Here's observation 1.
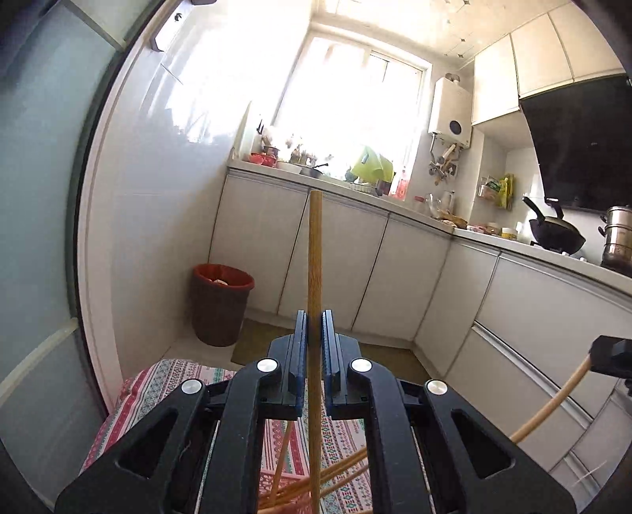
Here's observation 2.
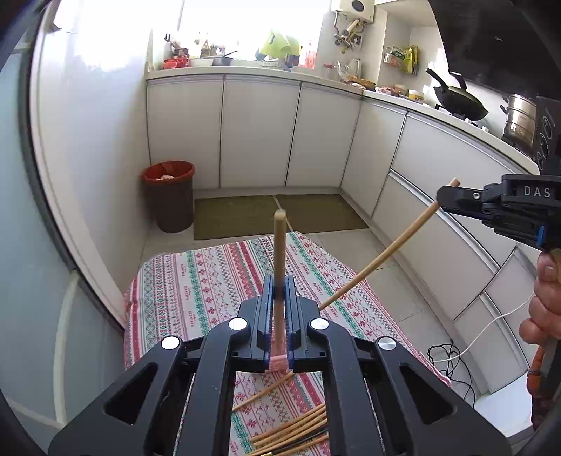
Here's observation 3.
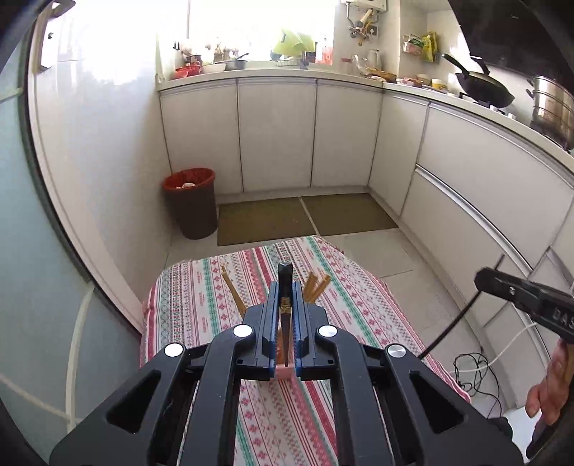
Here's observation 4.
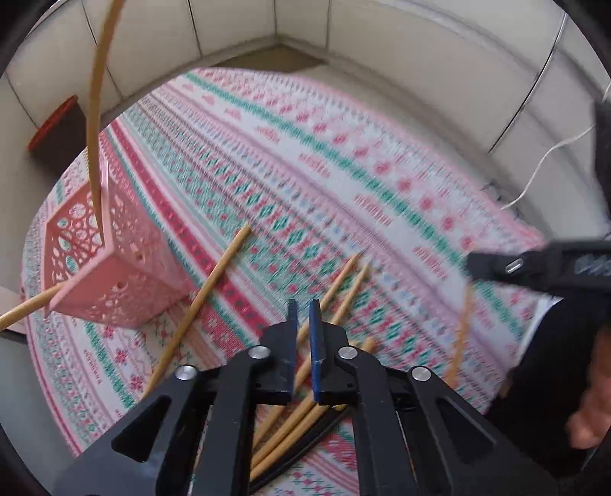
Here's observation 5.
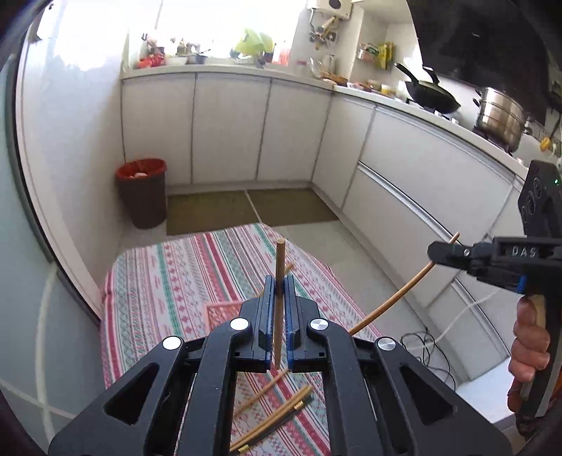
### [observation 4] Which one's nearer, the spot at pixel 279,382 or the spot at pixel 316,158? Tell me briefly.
Looks like the spot at pixel 279,382.

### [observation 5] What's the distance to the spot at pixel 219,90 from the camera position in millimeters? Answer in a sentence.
It's 868 mm away.

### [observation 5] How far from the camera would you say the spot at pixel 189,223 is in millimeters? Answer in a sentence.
I'd say 1001 mm.

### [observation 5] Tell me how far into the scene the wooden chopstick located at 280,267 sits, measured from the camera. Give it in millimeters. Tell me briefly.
Close to 116 mm.

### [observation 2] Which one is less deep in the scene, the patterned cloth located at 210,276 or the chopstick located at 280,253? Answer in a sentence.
The chopstick is closer to the camera.

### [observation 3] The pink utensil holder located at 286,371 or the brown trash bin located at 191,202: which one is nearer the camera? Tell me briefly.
The pink utensil holder.

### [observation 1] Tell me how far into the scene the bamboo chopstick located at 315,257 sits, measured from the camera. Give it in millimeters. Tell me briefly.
Around 117 mm.

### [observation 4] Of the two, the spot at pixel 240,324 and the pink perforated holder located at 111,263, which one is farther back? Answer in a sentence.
The spot at pixel 240,324, it's more distant.

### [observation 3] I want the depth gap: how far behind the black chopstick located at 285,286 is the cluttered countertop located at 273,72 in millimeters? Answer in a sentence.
It's 698 mm deeper.

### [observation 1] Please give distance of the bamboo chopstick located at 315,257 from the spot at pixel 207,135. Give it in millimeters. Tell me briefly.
approx 757 mm

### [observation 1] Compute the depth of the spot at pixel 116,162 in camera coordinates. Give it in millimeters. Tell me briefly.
About 216 mm from the camera.

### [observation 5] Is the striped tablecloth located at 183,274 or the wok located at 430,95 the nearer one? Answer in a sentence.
I'd say the striped tablecloth.

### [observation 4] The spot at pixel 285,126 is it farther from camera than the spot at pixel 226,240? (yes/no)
yes

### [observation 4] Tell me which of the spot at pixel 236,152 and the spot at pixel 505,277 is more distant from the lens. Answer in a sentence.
My answer is the spot at pixel 236,152.

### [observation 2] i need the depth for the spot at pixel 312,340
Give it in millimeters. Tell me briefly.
75 mm.

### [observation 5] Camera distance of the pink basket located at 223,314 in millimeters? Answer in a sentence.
The pink basket located at 223,314 sits about 419 mm away.

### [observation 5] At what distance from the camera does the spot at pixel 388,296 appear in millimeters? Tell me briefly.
846 mm, roughly.

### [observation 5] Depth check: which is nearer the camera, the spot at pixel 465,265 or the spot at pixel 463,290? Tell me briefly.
The spot at pixel 465,265, by the look of it.

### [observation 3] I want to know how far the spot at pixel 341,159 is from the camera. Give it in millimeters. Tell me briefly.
Somewhere near 1180 mm.

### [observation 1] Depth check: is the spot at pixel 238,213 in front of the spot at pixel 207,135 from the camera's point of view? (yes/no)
no

